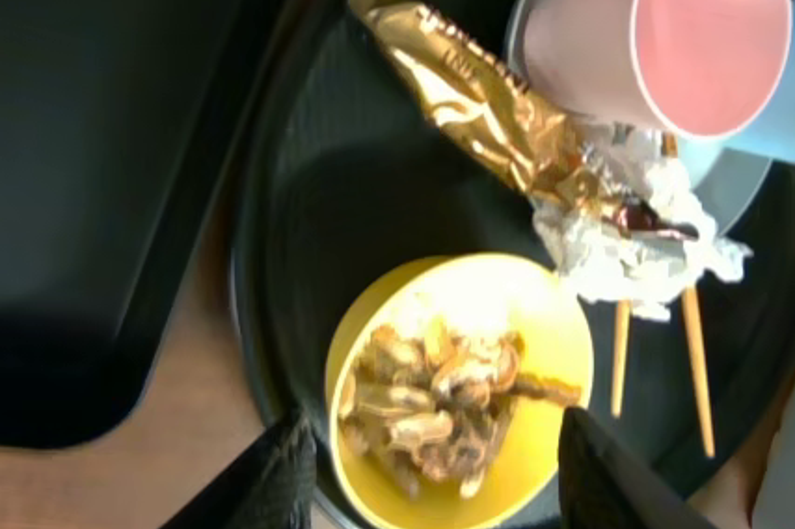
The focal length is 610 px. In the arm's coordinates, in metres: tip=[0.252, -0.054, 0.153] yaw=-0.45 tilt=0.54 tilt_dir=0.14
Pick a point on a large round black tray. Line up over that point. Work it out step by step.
Large round black tray: pixel (367, 198)
Spot straight below the gripper: (260, 253)
Offset right in the image ≈ 0.047 m
Offset up in the image ≈ 0.017 m
Image right, in the arm's axes = (cos(yaw), sin(yaw)) = (cos(-0.45), sin(-0.45)) = (0.900, -0.435)
Image up, in the arm's axes = (-sin(yaw), cos(yaw)) = (0.435, 0.900)
Move = offset right * image right + offset up * image up = 0.047 * (0.900, -0.435) + 0.017 * (0.435, 0.900) = (0.050, -0.005) m
Goal = tip + move = (0.252, -0.054) + (0.050, -0.005) = (0.302, -0.059) m
Length of the move = sqrt(0.050^2 + (-0.005)^2) = 0.050 m
Lined up already (within 0.02 m)? 0.050 >= 0.02, so no
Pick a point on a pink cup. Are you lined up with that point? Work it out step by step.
Pink cup: pixel (656, 38)
Spot straight below the gripper: (260, 253)
Offset right in the image ≈ 0.150 m
Offset up in the image ≈ 0.085 m
Image right, in the arm's axes = (cos(yaw), sin(yaw)) = (cos(-0.45), sin(-0.45)) = (0.900, -0.435)
Image up, in the arm's axes = (-sin(yaw), cos(yaw)) = (0.435, 0.900)
Move = offset right * image right + offset up * image up = 0.150 * (0.900, -0.435) + 0.085 * (0.435, 0.900) = (0.172, 0.011) m
Goal = tip + move = (0.252, -0.054) + (0.172, 0.011) = (0.424, -0.043) m
Length of the move = sqrt(0.172^2 + 0.011^2) = 0.172 m
Lined up (within 0.02 m)? 0.172 >= 0.02, so no
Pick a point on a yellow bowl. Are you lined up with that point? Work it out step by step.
Yellow bowl: pixel (375, 496)
Spot straight below the gripper: (260, 253)
Offset right in the image ≈ 0.038 m
Offset up in the image ≈ -0.099 m
Image right, in the arm's axes = (cos(yaw), sin(yaw)) = (cos(-0.45), sin(-0.45)) = (0.900, -0.435)
Image up, in the arm's axes = (-sin(yaw), cos(yaw)) = (0.435, 0.900)
Move = offset right * image right + offset up * image up = 0.038 * (0.900, -0.435) + (-0.099) * (0.435, 0.900) = (-0.009, -0.106) m
Goal = tip + move = (0.252, -0.054) + (-0.009, -0.106) = (0.243, -0.160) m
Length of the move = sqrt((-0.009)^2 + (-0.106)^2) = 0.106 m
Lined up (within 0.02 m)? 0.106 >= 0.02, so no
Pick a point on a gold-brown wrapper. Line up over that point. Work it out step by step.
Gold-brown wrapper: pixel (503, 123)
Spot straight below the gripper: (260, 253)
Offset right in the image ≈ 0.092 m
Offset up in the image ≈ 0.050 m
Image right, in the arm's axes = (cos(yaw), sin(yaw)) = (cos(-0.45), sin(-0.45)) = (0.900, -0.435)
Image up, in the arm's axes = (-sin(yaw), cos(yaw)) = (0.435, 0.900)
Move = offset right * image right + offset up * image up = 0.092 * (0.900, -0.435) + 0.050 * (0.435, 0.900) = (0.105, 0.005) m
Goal = tip + move = (0.252, -0.054) + (0.105, 0.005) = (0.357, -0.049) m
Length of the move = sqrt(0.105^2 + 0.005^2) = 0.105 m
Lined up already (within 0.02 m)? 0.105 >= 0.02, so no
